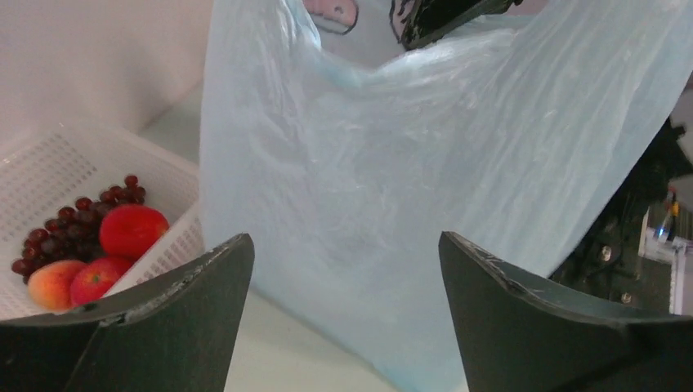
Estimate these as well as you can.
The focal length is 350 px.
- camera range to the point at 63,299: 0.423 metres
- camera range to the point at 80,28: 0.546 metres
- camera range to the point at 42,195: 0.554 metres
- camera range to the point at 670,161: 0.352 metres
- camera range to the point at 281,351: 0.409 metres
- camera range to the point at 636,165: 0.371 metres
